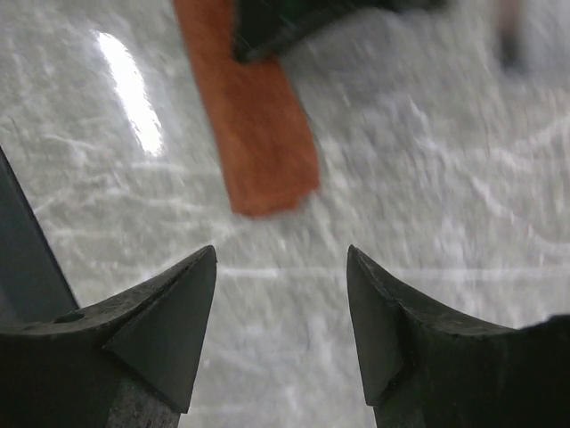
How far off is point [144, 29] from whoever took this picture? [inches] Return JSON.
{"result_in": 9.9}
I'm checking: point [248, 144] further than 4 inches from the camera? Return JSON.
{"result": true}
What's the distance from my viewpoint to point [158, 380]? [inches] Return JSON.
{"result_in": 3.4}
The towel seen at [254, 134] or point [385, 139]: which one is nearer the camera? Return JSON.
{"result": "towel seen at [254, 134]"}
From the viewpoint of this shot, is point [363, 160] under 5 inches away? Return JSON.
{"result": false}
Compute the depth of point [351, 60] in camera coordinates. [inches] Return JSON.
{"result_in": 10.6}
